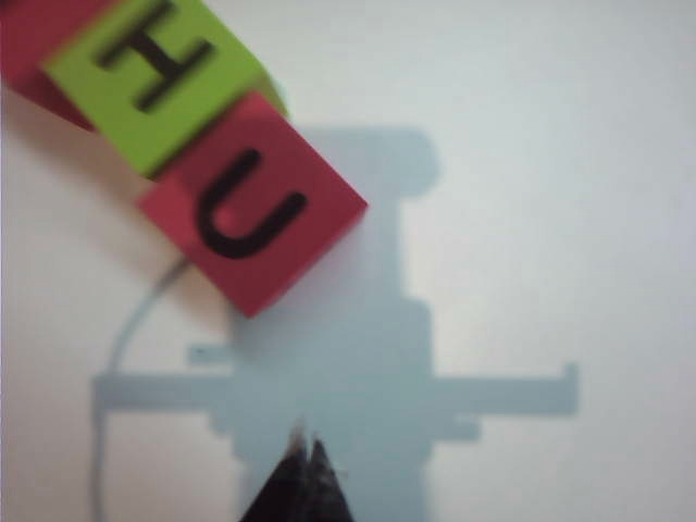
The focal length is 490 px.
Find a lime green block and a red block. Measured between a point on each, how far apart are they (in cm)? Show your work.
Lime green block: pixel (148, 114), depth ≈ 15.6 cm
Red block: pixel (250, 201), depth ≈ 15.1 cm
Gap in the image plane ≈ 4.3 cm
Depth gap = 15.6 - 15.1 = 0.5 cm
Total distance = √(gap in the image plane² + depth gap²) = √(4.3² + 0.5²) = 4.3 cm
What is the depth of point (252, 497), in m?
0.19
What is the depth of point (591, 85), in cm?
20.2
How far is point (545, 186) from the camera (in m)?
0.20
